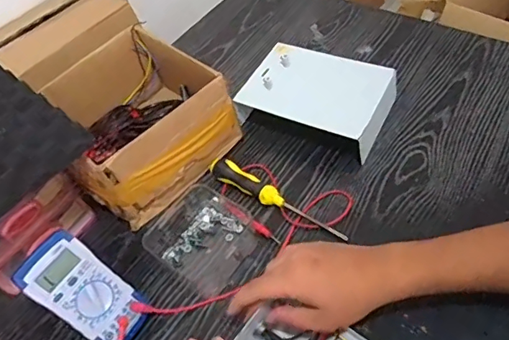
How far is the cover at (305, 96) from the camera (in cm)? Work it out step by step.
Edges: (261, 62), (385, 121)
True span across the line of sight: about 20.8 cm
Apparent span = sqrt((385 - 261)^2 + (121 - 62)^2) = 137 px
Focal length: about 480 px
Depth = focal length * true span / apparent span = 480 * 20.8 / 137 = 72.9 cm
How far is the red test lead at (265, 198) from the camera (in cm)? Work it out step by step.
Edges: (132, 306), (353, 202)
True span across the line of sight: about 30.1 cm
Apparent span = sqrt((353 - 132)^2 + (306 - 202)^2) = 244 px
Depth = focal length * true span / apparent span = 480 * 30.1 / 244 = 59.2 cm
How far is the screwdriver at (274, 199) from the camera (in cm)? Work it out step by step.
Edges: (213, 163), (345, 241)
True span across the line of sight: about 20.3 cm
Apparent span = sqrt((345 - 213)^2 + (241 - 163)^2) = 153 px
Depth = focal length * true span / apparent span = 480 * 20.3 / 153 = 63.7 cm
